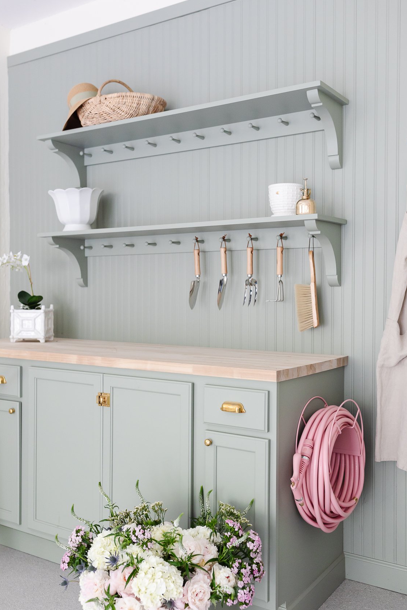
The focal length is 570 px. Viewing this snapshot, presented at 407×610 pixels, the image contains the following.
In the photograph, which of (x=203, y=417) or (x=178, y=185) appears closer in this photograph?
(x=203, y=417)

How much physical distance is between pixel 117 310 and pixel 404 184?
1552mm

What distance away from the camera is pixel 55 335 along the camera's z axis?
3.26 metres

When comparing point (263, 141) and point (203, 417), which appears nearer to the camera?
point (203, 417)

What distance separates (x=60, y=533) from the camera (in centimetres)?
239

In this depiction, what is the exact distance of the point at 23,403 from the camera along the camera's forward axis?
8.29ft

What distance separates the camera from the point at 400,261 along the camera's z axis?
213 cm

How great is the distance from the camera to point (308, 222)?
2117 mm

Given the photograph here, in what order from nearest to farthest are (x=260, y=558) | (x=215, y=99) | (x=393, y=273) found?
(x=260, y=558) → (x=393, y=273) → (x=215, y=99)

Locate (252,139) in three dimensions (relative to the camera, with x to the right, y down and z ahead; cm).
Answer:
(22, -74, 255)

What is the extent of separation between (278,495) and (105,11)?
8.57 feet

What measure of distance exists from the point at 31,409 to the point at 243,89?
5.65ft

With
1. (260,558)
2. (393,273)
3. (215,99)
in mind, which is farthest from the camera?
(215,99)

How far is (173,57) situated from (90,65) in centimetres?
56

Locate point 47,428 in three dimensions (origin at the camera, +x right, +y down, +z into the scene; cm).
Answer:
(-67, 53, 244)

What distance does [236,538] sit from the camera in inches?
69.1

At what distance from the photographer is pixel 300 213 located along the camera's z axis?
2.21m

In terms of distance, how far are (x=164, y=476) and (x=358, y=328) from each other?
0.97 m

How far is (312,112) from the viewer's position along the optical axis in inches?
93.3

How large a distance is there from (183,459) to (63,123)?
209 cm

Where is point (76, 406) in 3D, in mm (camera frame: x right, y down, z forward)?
(-526, 421, 2354)

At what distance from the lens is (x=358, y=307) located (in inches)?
91.5

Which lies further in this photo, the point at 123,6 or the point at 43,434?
the point at 123,6
